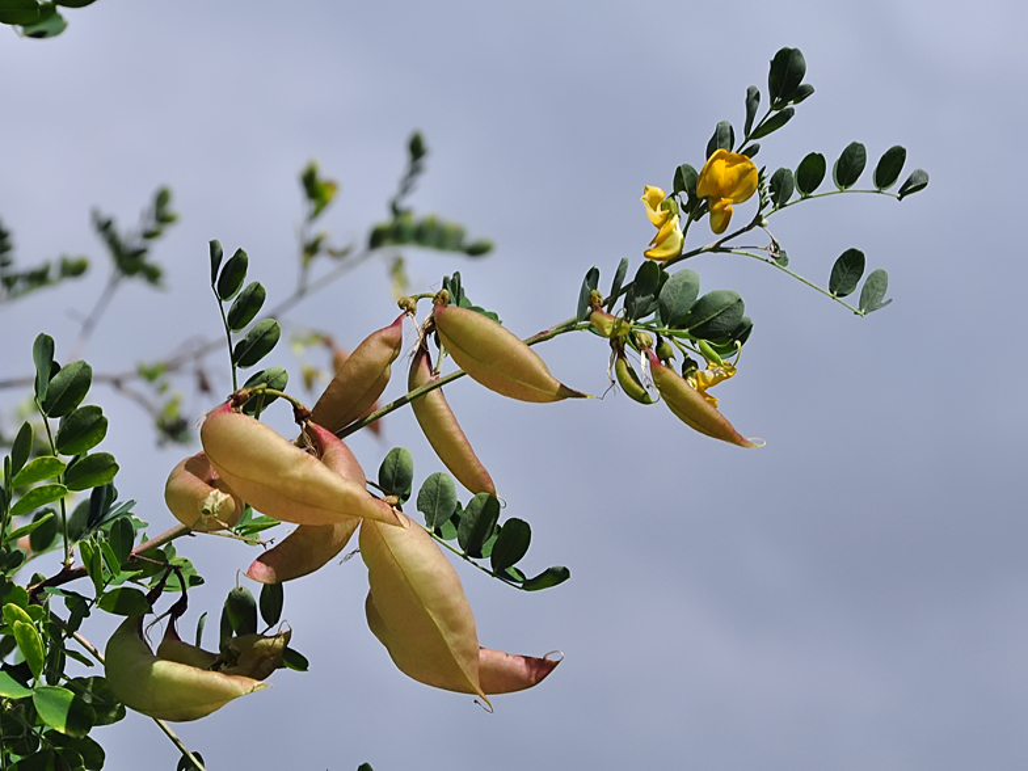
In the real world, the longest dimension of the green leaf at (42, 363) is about 1.9 cm.
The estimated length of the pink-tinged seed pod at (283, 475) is 5.5 cm.
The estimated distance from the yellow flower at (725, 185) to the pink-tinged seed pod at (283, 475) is 17.5 cm.
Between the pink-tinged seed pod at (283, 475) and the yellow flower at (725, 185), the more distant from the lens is the yellow flower.
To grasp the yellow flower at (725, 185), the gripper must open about 1.8 cm.
